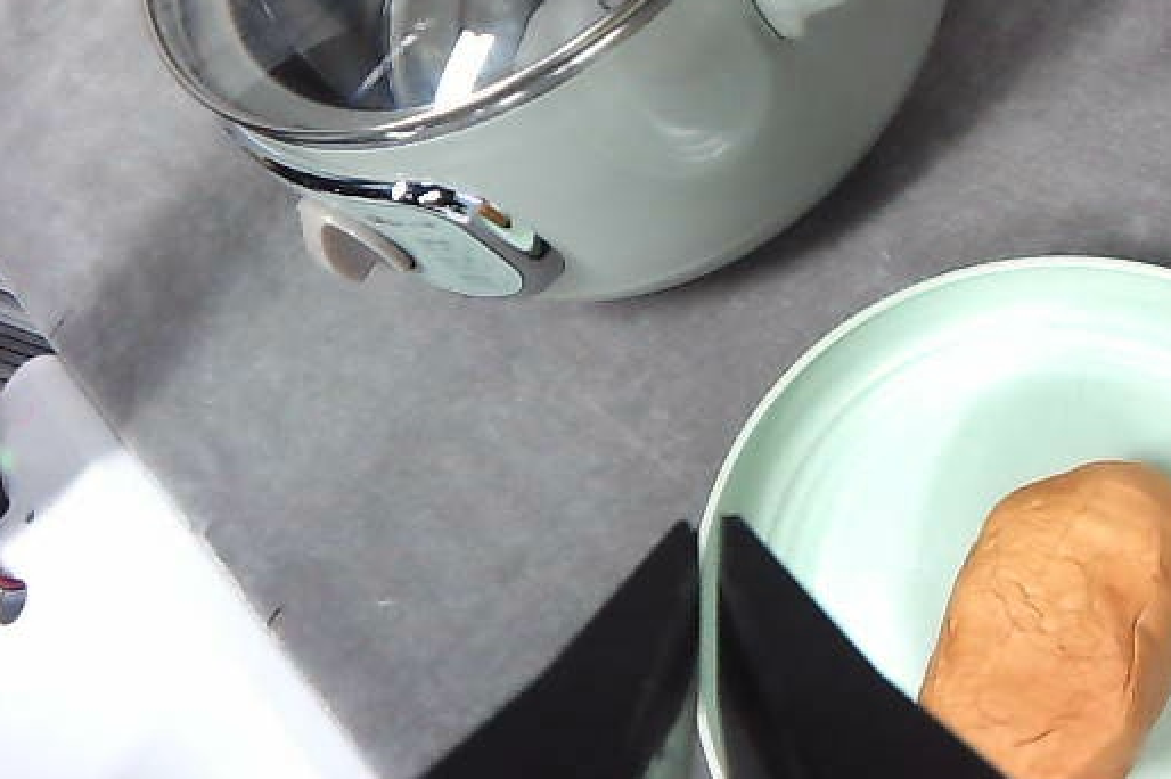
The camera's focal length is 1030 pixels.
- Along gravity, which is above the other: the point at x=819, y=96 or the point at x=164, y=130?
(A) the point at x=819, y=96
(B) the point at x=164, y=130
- (A) the point at x=819, y=96
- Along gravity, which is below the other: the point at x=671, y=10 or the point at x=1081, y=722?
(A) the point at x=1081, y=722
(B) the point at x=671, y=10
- (A) the point at x=1081, y=722
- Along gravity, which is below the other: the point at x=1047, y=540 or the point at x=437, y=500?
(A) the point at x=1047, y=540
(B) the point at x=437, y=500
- (B) the point at x=437, y=500
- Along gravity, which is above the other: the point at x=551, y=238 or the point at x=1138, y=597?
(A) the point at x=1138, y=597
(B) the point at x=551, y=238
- (B) the point at x=551, y=238
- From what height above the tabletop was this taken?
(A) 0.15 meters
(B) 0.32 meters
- (B) 0.32 meters
